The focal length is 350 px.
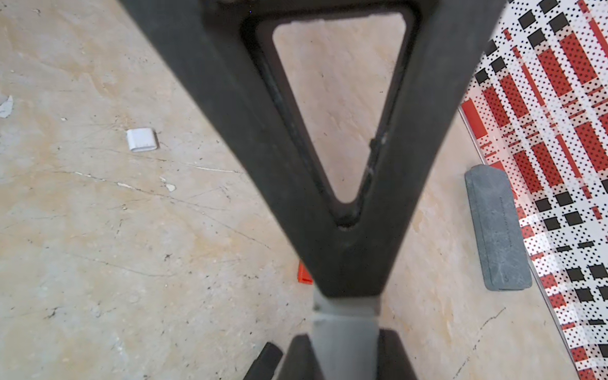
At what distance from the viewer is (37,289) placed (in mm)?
248

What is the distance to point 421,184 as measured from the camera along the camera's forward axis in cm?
6.8

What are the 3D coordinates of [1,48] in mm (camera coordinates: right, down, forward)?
(-221, -99, 276)

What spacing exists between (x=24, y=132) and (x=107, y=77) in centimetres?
7.1

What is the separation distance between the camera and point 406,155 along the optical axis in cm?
6.5

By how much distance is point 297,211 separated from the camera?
0.07 m

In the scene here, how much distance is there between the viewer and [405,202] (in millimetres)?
71

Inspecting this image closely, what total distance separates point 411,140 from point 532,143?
22.67 inches

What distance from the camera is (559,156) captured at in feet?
1.61

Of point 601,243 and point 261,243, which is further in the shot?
point 601,243

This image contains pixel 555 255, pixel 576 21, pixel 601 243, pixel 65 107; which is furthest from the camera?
pixel 555 255

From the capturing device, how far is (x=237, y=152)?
0.218 feet

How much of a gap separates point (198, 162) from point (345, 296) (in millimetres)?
264

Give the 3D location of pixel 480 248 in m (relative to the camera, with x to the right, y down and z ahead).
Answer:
(0.243, 0.074, 0.457)

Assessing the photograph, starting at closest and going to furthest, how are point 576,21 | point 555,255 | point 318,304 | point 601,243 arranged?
point 318,304, point 576,21, point 601,243, point 555,255

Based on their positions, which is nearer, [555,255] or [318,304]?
[318,304]

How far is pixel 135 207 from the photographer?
11.32 inches

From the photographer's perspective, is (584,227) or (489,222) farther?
(584,227)

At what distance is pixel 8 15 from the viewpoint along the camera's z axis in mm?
285

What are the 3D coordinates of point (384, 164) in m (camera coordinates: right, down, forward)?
(0.016, -0.005, 0.067)

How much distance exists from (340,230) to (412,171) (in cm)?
1.9

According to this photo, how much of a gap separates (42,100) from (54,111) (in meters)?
0.01

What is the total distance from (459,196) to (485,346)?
182mm
